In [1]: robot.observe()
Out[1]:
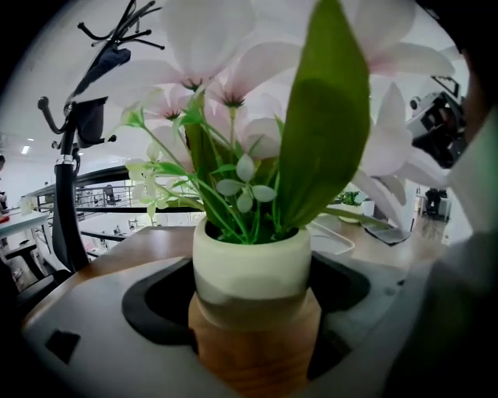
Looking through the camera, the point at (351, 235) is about 29.8 cm away.
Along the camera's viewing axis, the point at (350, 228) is 34.9 cm out.
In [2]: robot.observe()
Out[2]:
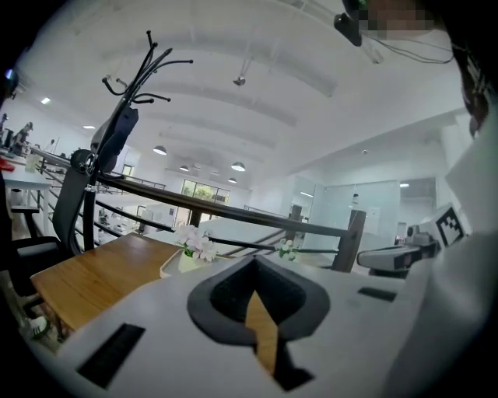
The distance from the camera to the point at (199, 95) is 244.5 cm.
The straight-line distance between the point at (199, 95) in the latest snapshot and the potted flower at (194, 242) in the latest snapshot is 384.7 cm.
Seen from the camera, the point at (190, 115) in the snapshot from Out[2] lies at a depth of 319.1 cm.
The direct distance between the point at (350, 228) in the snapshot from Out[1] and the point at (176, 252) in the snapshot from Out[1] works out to 55.0 cm.
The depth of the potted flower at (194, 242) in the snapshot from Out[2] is 33.9 cm.
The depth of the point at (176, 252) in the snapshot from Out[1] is 22.2 cm.
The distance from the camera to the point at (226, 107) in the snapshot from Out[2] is 283.1 cm.
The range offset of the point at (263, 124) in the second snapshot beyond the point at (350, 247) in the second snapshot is 221.3 cm.
